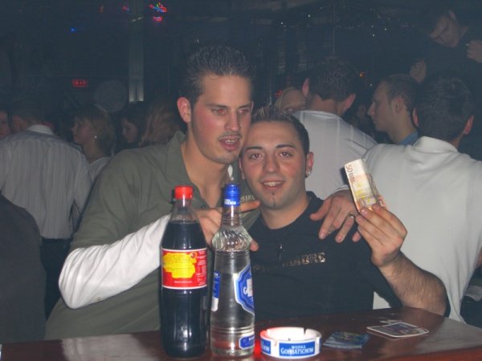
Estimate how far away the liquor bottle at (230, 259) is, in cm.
168.0
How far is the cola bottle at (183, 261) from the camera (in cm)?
166.5
